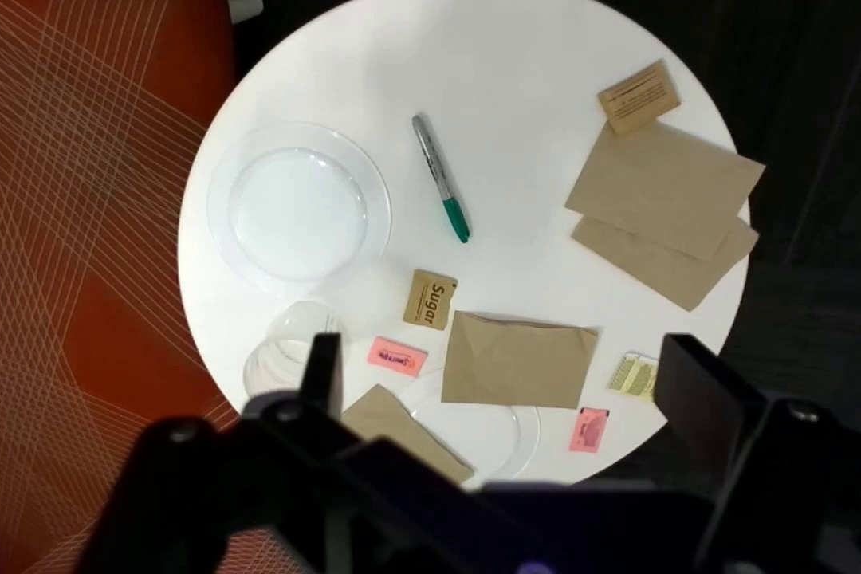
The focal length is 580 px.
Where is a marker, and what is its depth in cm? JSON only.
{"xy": [439, 175], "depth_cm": 57.5}
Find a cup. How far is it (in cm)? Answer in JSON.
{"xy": [282, 359], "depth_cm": 67.1}
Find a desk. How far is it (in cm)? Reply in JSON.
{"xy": [518, 96], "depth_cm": 55.2}
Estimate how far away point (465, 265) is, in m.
0.62
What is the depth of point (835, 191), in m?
1.30
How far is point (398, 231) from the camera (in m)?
0.61
